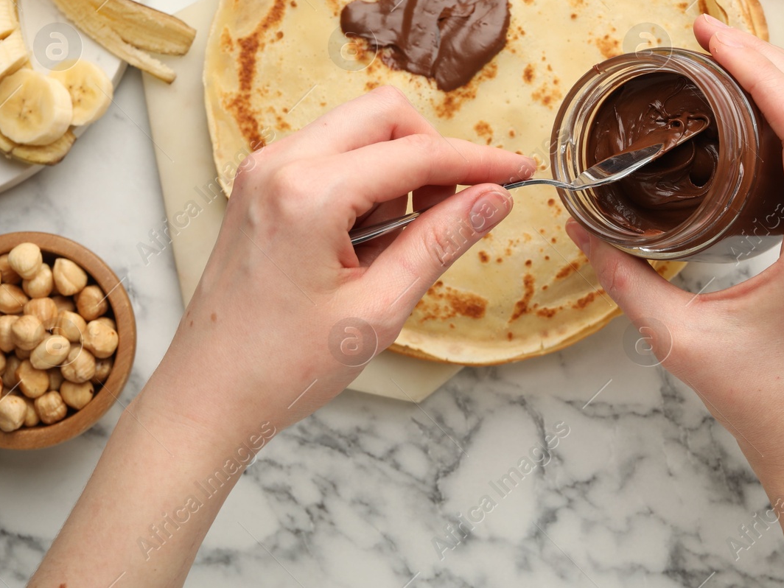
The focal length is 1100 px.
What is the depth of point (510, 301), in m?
0.51
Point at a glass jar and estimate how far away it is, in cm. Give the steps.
Pixel: (729, 185)
Edge pixels: (567, 96), (783, 225)
Apparent size = sqrt((783 - 567)^2 + (225 - 96)^2) = 252 px
Actual size ≈ 9.1 cm
Depth = focal length * actual size / apparent size = 1100 * 9.1 / 252 = 39.7 cm
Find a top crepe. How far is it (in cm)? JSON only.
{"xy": [564, 25], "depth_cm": 50.9}
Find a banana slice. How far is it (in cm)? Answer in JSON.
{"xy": [32, 108], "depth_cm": 50.7}
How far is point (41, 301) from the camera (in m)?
0.50
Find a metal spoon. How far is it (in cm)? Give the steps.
Pixel: (583, 180)
Edge pixels: (350, 237), (704, 127)
Apparent size = sqrt((704 - 350)^2 + (237 - 127)^2) = 371 px
Actual size ≈ 13.6 cm
Depth = focal length * actual size / apparent size = 1100 * 13.6 / 371 = 40.3 cm
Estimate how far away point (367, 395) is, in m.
0.54
